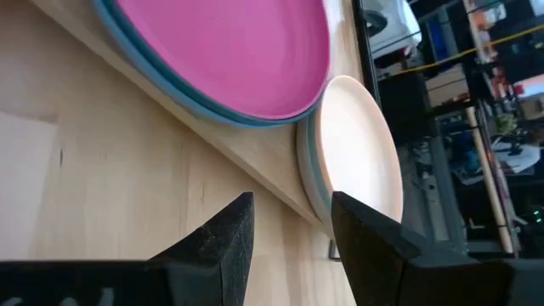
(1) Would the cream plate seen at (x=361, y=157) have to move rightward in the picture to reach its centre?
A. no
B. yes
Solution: A.
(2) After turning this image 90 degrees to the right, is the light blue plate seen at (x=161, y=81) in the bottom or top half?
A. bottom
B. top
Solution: B.
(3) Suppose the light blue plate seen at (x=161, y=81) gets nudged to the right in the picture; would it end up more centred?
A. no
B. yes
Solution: B.
